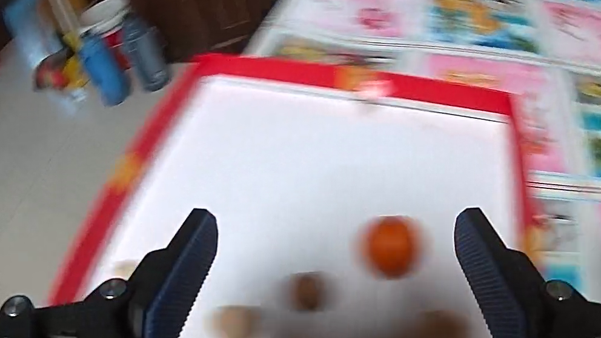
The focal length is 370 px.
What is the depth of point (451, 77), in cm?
30.7
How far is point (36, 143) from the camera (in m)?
1.34
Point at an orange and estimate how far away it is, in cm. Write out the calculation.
Position in the image: (390, 253)
Endpoints: (361, 247), (420, 247)
Apparent size = 420 - 361 = 59 px
True size ≈ 2.9 cm
Depth = focal length × true size / apparent size = 370 × 2.9 / 59 = 18.2 cm
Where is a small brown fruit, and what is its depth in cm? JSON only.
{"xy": [308, 291], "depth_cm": 17.7}
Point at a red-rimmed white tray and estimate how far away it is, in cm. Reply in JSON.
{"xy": [357, 80], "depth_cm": 26.9}
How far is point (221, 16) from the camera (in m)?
1.46
